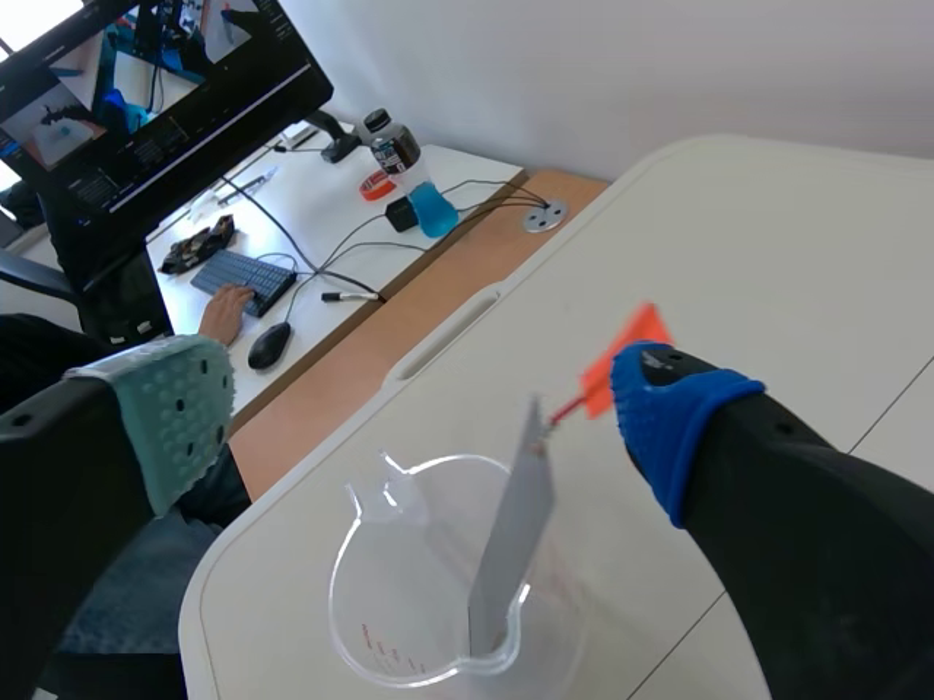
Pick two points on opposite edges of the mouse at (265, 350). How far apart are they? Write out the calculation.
True size ≈ 9.4 cm
Endpoints: (250, 366), (289, 327)
Apparent size = √((289 − 250)² + (366 − 327)²) = 55 px
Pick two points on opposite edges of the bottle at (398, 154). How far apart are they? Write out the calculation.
True size ≈ 23.2 cm
Endpoints: (373, 111), (444, 234)
Apparent size = √((444 − 373)² + (234 − 111)²) = 142 px
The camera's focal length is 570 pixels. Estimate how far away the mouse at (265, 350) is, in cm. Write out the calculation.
Depth = focal length × true size ÷ apparent size = 570 × 9.4 ÷ 55 = 97.4 cm
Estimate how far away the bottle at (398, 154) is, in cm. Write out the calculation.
Depth = focal length × true size ÷ apparent size = 570 × 23.2 ÷ 142 = 93.1 cm
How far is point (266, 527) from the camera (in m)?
0.40
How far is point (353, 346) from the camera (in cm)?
91.1
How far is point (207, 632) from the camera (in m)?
0.36
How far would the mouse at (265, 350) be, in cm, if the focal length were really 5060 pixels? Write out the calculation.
Depth = focal length × true size ÷ apparent size = 5060 × 9.4 ÷ 55 = 864.8 cm
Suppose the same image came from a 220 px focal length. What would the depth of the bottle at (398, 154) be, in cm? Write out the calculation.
Depth = focal length × true size ÷ apparent size = 220 × 23.2 ÷ 142 = 35.9 cm
